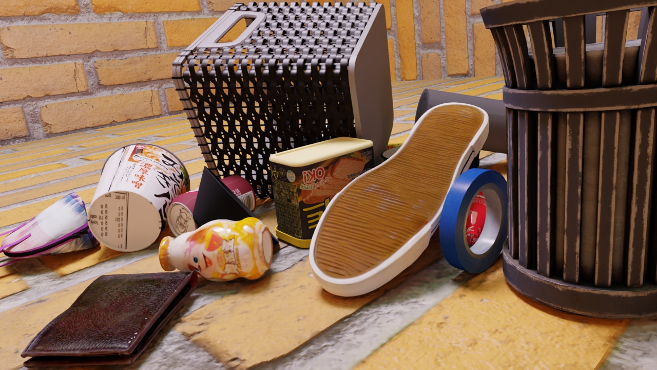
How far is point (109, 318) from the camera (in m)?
0.393
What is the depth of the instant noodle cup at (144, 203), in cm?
62.8
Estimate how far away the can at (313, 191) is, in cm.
57.8
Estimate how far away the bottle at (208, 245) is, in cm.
47.7
